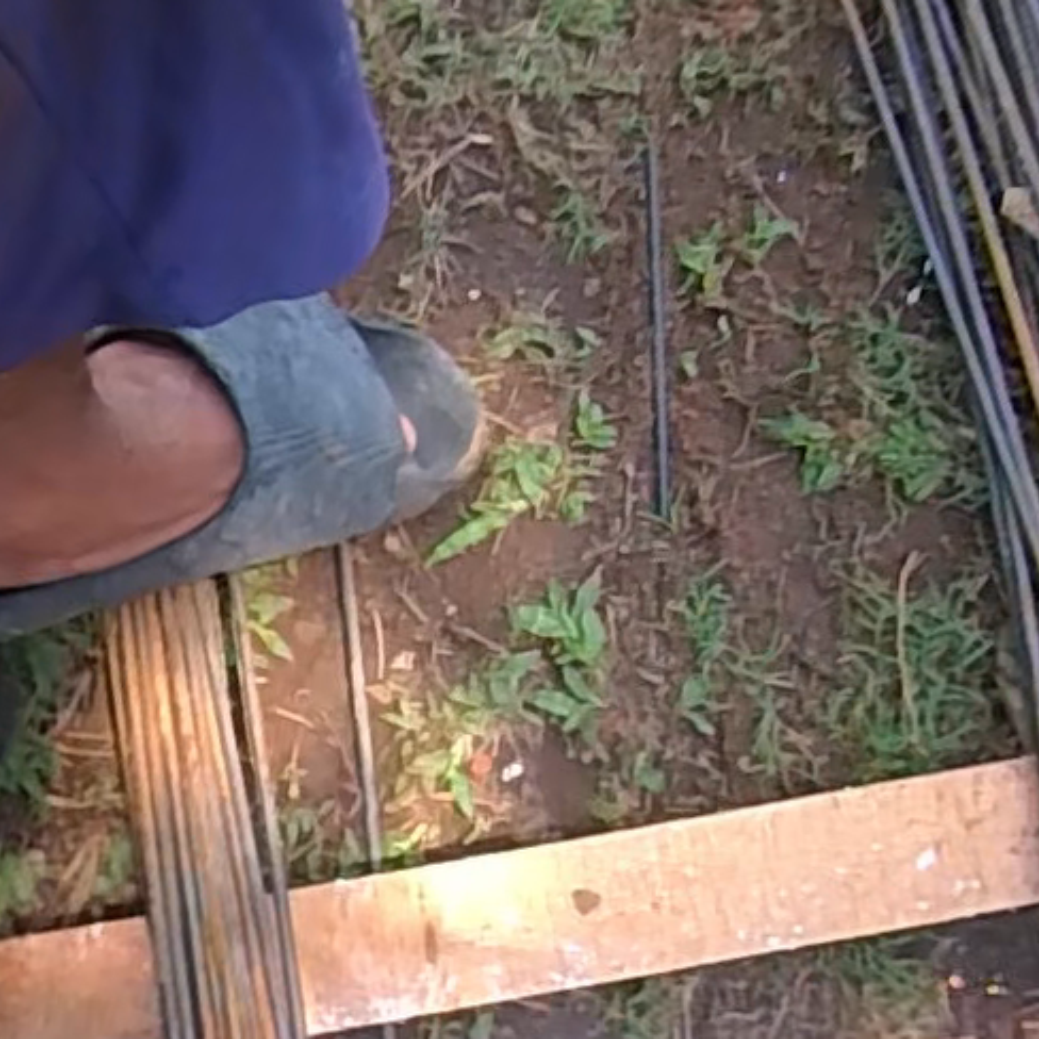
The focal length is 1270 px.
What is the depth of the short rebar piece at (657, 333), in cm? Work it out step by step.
Opposite edges: (652, 143), (664, 520)
True span ≈ 17.6 cm
Span in the image = √((664 − 652)² + (520 − 143)²) = 377 px
Distance = focal length × true span ÷ span in the image = 1270 × 17.6 ÷ 377 = 59.3 cm
